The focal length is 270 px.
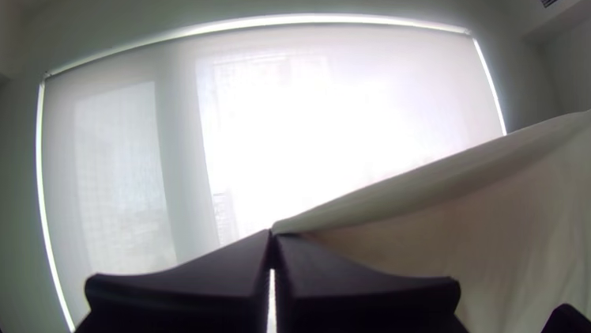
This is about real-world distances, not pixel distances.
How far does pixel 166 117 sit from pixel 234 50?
222 mm

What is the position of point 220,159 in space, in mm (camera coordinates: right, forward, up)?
(-157, 559, 15)

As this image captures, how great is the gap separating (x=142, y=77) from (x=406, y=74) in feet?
2.167

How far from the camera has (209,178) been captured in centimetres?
55.2

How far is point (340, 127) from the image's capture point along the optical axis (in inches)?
23.69

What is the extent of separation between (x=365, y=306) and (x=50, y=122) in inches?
32.22

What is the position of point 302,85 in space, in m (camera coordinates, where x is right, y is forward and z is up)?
(0.017, 0.600, 0.182)

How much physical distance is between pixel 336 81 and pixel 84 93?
0.638 meters

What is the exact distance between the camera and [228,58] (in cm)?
58.3

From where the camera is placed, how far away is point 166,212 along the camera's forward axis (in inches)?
20.93

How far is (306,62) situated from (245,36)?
0.521 feet

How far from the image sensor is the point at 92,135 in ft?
1.702

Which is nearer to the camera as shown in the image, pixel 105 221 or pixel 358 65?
pixel 105 221

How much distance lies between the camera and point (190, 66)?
0.568 m

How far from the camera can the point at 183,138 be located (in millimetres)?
551

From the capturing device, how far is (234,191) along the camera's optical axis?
0.556 metres

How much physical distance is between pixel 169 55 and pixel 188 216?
381mm

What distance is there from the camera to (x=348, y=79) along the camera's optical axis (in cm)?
61.8

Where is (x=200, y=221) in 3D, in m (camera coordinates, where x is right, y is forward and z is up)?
(-0.199, 0.540, -0.115)
